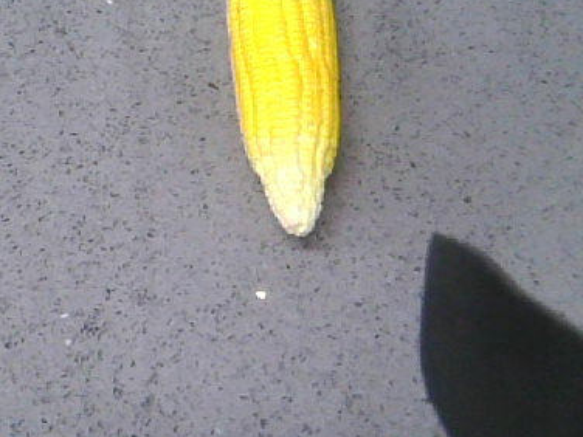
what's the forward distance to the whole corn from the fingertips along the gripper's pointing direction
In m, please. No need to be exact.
Approximately 0.22 m.
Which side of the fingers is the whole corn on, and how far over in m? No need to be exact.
From here, 0.04 m to the right.
